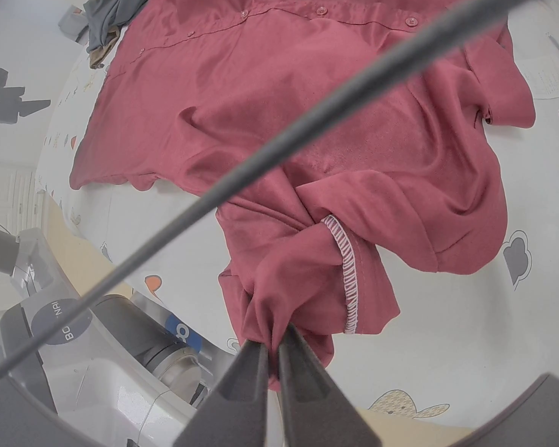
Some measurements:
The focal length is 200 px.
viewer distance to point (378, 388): 5 inches
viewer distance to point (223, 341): 7 inches
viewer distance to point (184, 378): 8 inches
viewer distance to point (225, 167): 4 inches
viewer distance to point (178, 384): 8 inches
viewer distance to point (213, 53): 7 inches
